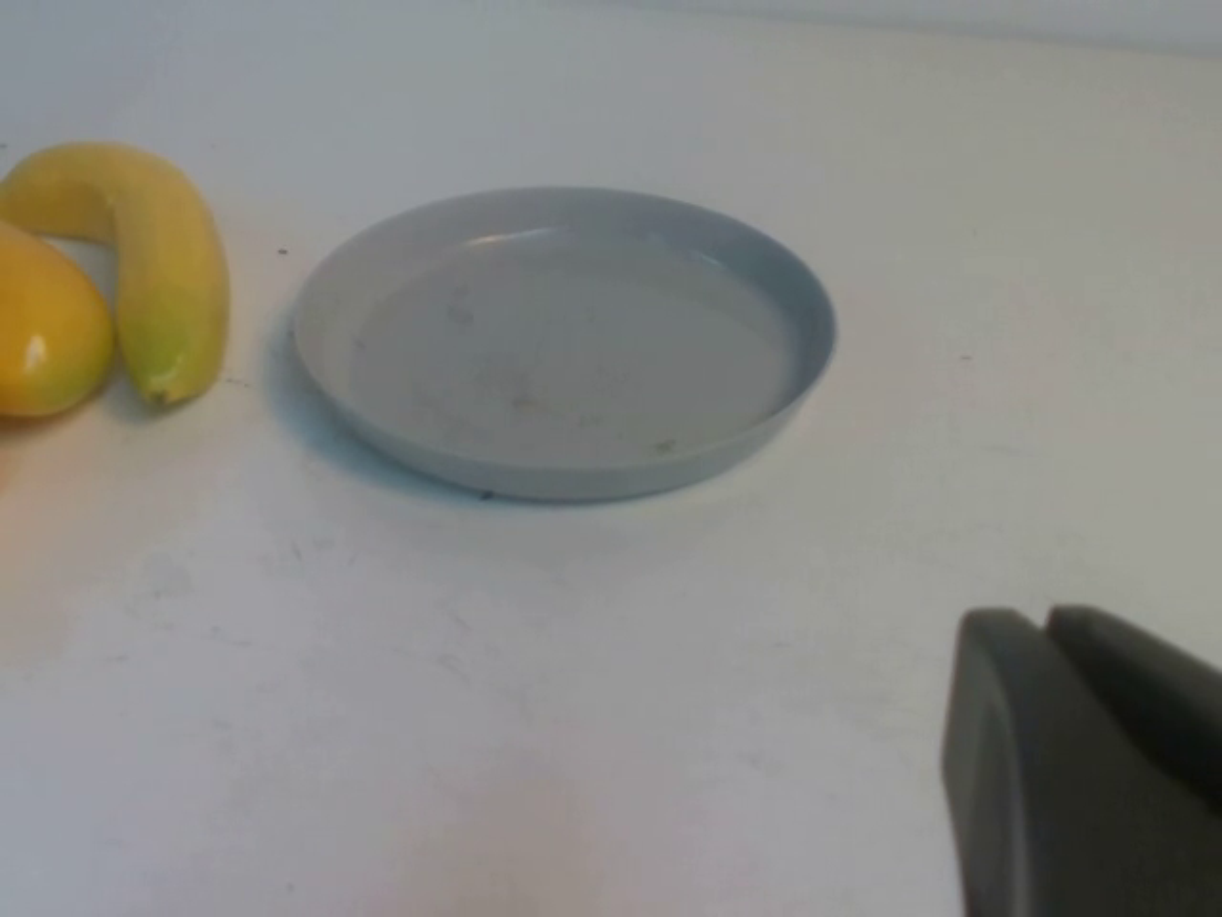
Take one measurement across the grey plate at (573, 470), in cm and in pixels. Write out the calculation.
Physical size ≈ 18.8 cm
Edges: (294, 344), (833, 344)
Apparent size = 833 − 294 = 539 px
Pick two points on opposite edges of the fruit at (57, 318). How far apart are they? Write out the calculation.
Physical size ≈ 5.5 cm
Edges: (57, 251), (57, 413)
Apparent size = 413 − 251 = 162 px
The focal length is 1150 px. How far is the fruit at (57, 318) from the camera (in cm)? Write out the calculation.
Depth = focal length × physical size / apparent size = 1150 × 5.5 / 162 = 39.0 cm
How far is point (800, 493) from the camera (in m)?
0.371
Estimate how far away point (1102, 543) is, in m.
0.357
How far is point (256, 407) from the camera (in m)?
0.397
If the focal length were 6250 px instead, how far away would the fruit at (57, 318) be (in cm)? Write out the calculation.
Depth = focal length × physical size / apparent size = 6250 × 5.5 / 162 = 212.2 cm
